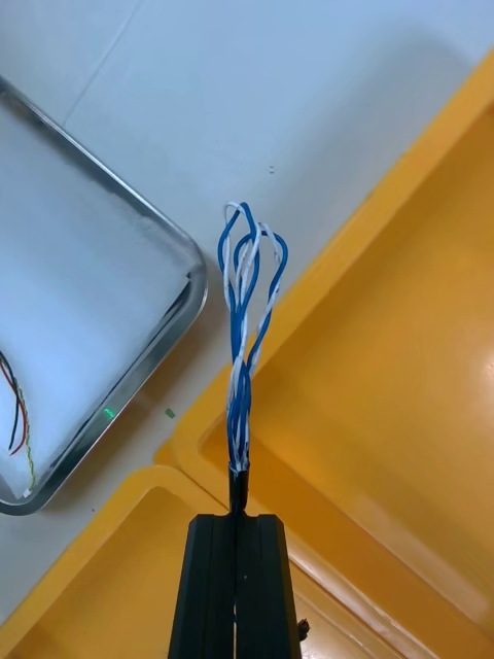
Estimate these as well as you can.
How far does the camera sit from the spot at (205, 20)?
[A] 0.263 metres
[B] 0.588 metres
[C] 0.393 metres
[A]
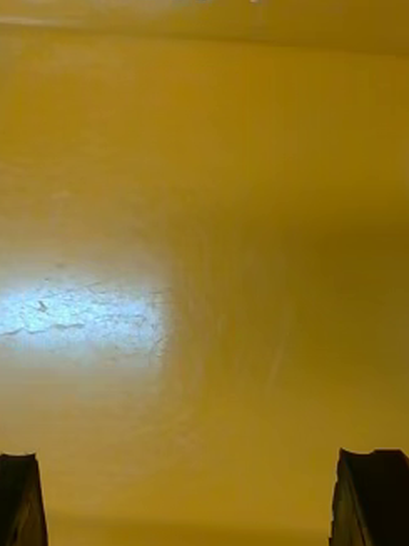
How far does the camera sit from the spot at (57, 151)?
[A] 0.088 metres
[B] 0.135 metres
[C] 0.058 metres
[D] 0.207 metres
[D]
